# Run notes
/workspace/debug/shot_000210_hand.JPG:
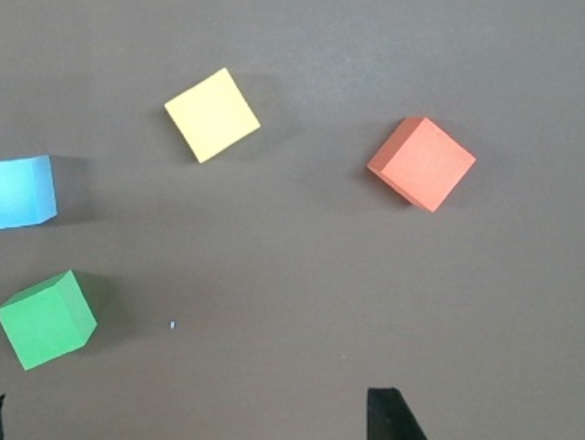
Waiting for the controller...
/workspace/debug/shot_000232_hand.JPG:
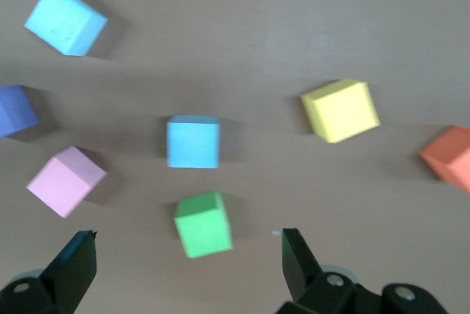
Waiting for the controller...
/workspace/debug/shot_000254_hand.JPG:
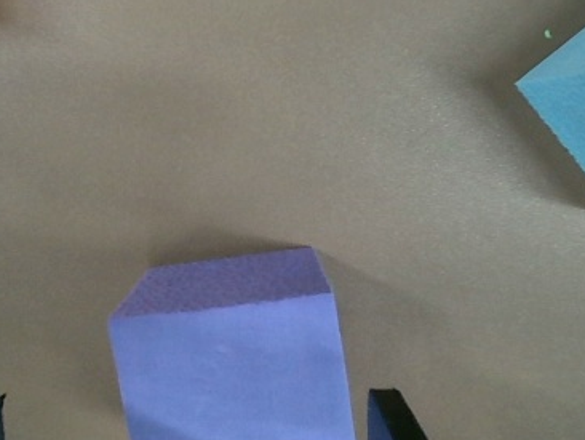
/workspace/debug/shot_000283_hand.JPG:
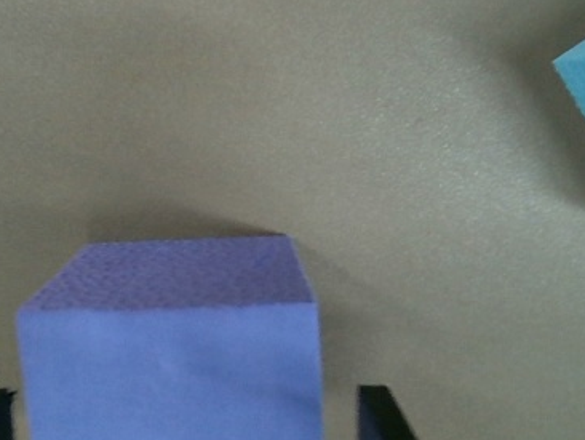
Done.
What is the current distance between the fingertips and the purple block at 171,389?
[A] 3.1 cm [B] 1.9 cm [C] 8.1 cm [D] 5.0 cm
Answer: D
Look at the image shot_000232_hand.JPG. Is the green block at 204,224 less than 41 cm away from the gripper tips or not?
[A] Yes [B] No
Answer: A
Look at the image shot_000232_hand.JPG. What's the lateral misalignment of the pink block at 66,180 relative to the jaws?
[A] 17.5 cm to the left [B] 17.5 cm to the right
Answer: A
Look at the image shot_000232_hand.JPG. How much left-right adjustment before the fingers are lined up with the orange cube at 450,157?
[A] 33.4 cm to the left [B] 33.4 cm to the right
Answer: B
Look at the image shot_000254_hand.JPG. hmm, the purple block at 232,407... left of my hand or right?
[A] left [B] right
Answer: B
